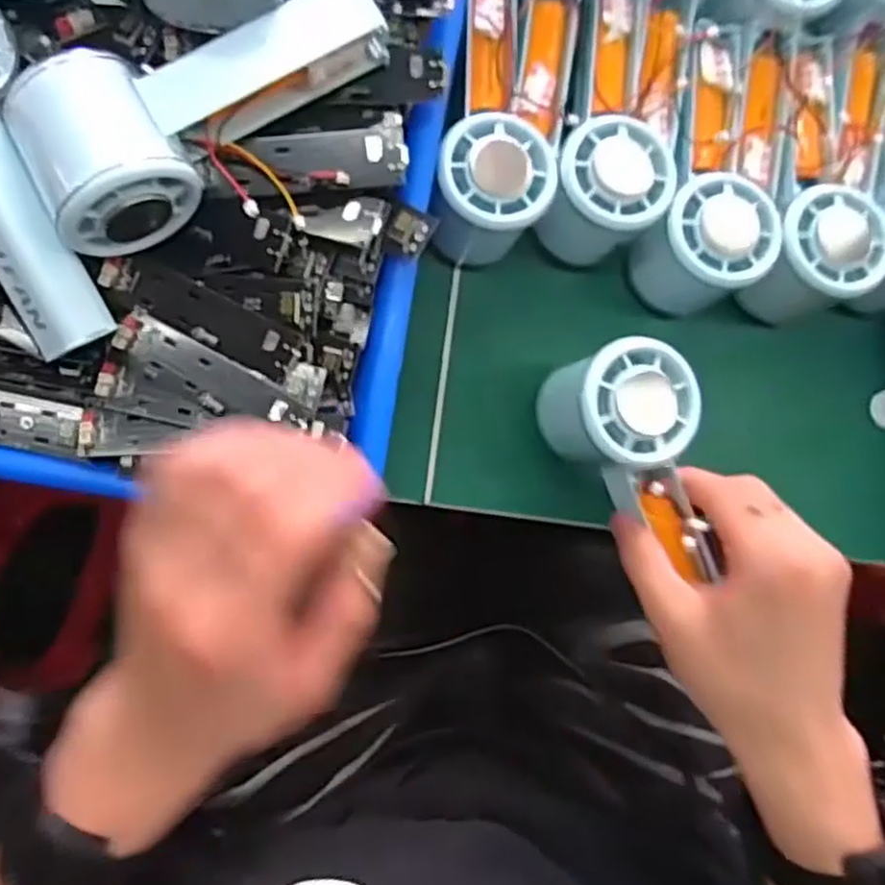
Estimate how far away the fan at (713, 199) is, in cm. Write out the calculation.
Edges: (743, 33), (658, 313)
True size ≈ 15.2 cm
Apparent size = √((743 - 658)² + (313 - 33)²) = 293 px
Focal length ≈ 750 px
Distance from the camera = focal length × true size / apparent size = 750 × 15.2 / 293 = 38.9 cm
